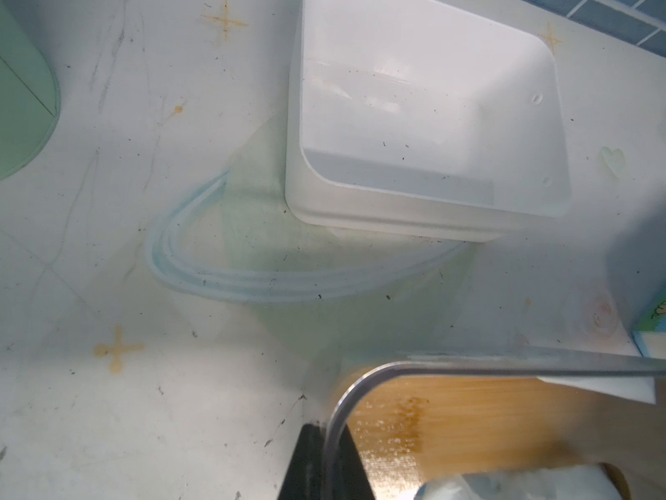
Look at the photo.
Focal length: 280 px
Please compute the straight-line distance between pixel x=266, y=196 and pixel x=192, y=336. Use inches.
~3.7 inches

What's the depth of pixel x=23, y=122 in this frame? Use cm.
~14.5 centimetres

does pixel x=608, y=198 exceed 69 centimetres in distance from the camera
No

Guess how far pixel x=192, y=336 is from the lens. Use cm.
~16.2 centimetres

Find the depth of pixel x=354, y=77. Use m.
~0.233 metres

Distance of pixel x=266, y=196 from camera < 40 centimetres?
Yes

